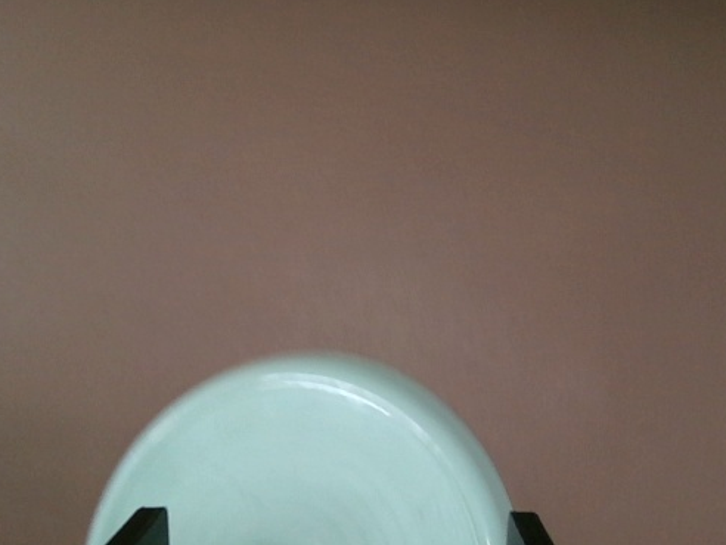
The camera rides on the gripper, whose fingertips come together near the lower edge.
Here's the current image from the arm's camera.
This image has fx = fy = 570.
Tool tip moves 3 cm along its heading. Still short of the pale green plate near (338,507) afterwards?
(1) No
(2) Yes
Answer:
(2)
